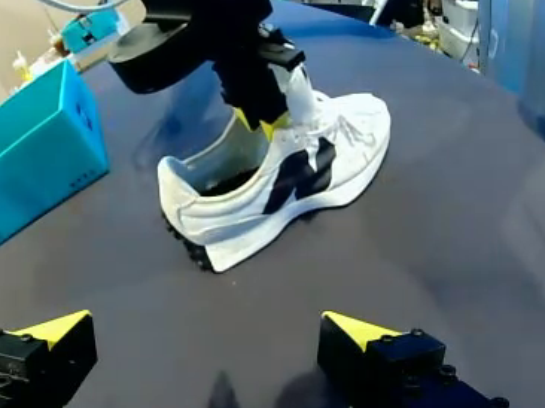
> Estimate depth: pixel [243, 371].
Depth: 25.2 cm.
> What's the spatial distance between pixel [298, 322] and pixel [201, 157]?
Best guess: 18.4 cm.
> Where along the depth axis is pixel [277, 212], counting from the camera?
Maybe 31.3 cm.
